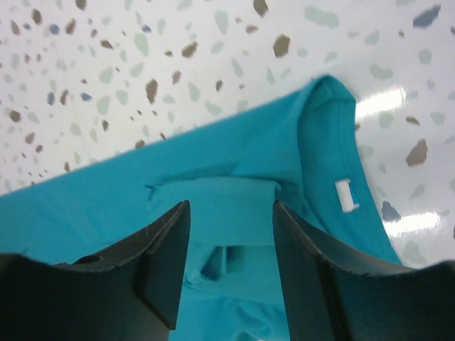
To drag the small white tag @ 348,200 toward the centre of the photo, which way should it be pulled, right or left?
left

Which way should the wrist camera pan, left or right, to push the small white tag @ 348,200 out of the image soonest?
left

